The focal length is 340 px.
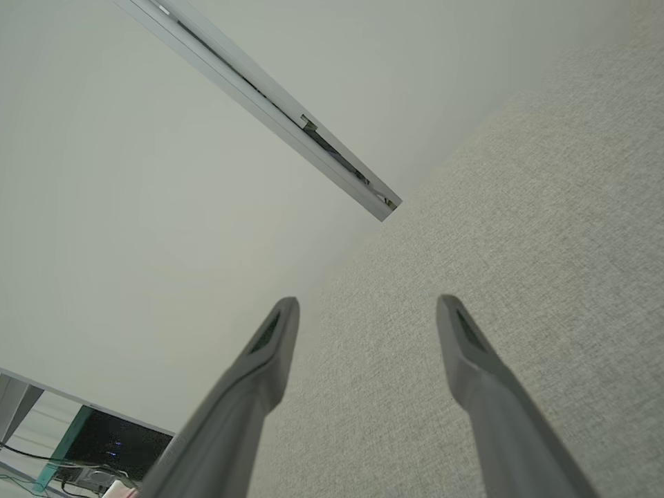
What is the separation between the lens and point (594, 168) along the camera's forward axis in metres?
0.206

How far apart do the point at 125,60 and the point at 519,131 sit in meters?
0.627

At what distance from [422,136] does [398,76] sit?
0.378 feet

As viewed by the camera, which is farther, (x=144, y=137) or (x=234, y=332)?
(x=234, y=332)

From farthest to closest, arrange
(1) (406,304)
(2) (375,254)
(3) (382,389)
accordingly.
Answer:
(2) (375,254) → (1) (406,304) → (3) (382,389)

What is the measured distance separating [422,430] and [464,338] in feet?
0.446

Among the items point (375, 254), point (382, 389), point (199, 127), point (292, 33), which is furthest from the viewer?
point (199, 127)

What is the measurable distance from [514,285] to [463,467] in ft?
0.353

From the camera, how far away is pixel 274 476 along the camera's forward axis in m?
0.273

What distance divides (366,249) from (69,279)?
2.456ft

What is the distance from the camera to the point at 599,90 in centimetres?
25.1

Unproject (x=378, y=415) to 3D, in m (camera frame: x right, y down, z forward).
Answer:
(0.031, 0.113, 0.221)

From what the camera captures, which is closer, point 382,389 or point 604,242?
point 604,242

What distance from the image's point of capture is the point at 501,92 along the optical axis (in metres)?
0.616

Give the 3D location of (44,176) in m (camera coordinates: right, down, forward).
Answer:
(-0.549, -0.139, 0.699)

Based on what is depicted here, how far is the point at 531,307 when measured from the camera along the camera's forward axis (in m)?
0.180

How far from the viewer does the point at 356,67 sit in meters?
0.612

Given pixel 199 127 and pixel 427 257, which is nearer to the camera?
pixel 427 257

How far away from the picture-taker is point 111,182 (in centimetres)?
70.8

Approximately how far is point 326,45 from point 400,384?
1.885 ft

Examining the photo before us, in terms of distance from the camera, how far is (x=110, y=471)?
1.462 meters

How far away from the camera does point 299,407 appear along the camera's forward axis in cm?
30.4

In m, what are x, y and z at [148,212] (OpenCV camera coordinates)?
(-0.374, -0.073, 0.738)
